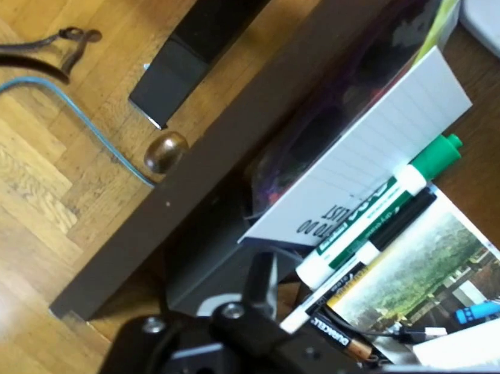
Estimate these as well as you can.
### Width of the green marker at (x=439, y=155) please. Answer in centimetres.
1.7 cm

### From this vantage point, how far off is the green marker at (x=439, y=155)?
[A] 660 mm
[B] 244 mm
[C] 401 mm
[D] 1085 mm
[B]

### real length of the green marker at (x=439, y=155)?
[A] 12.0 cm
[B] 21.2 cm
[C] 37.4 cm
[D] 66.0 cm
[A]

